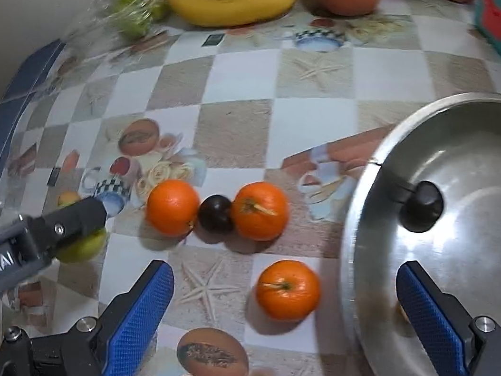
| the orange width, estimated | 37 mm |
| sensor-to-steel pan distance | 166 mm |
